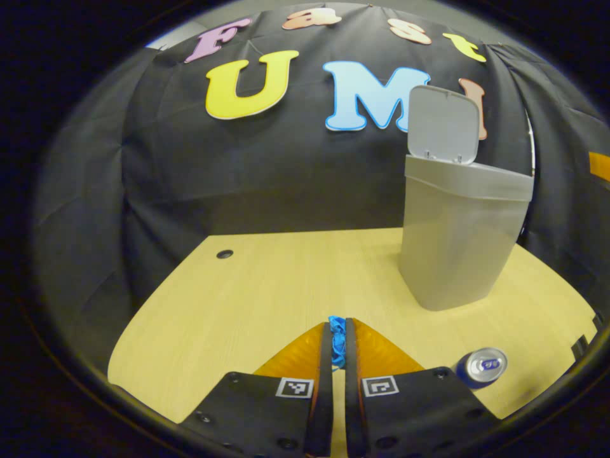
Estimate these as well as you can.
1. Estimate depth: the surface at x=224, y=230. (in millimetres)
831 millimetres
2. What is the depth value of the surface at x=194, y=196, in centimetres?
77.3 centimetres
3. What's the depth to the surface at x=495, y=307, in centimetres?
27.0 centimetres
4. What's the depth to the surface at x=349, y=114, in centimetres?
58.2 centimetres
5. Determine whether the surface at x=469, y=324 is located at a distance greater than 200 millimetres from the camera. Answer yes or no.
yes
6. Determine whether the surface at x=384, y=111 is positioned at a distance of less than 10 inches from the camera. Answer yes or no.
no
